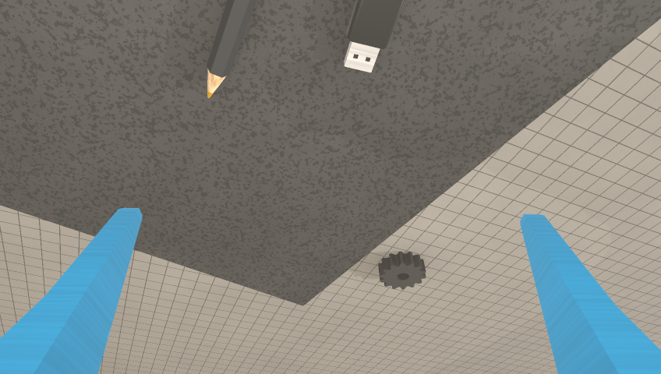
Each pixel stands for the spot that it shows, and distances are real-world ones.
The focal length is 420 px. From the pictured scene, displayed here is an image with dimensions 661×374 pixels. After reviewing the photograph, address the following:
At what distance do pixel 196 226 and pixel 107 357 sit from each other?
21.9 centimetres

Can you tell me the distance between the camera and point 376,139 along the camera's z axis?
0.697 ft

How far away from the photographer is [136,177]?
0.749 ft

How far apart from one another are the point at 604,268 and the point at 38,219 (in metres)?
0.371

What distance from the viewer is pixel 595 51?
0.181 metres

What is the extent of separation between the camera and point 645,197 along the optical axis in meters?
0.247

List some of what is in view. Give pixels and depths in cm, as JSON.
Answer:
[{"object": "plug", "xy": [370, 31], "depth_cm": 16.5}, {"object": "gear", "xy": [401, 270], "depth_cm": 27.9}]

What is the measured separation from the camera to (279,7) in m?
0.166

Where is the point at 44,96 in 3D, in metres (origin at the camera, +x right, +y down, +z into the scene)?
(-0.130, -0.041, 0.192)

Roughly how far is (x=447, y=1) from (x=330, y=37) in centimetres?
4.8

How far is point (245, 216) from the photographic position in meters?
0.252

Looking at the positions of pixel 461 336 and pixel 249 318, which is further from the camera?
pixel 461 336

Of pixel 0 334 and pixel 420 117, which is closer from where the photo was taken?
pixel 420 117

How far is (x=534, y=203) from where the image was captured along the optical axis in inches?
9.81

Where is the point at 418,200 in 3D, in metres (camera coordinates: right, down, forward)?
(0.051, 0.008, 0.245)

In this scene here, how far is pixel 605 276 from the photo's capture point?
1.001 ft

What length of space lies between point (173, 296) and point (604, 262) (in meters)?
0.308

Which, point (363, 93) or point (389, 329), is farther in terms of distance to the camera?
point (389, 329)
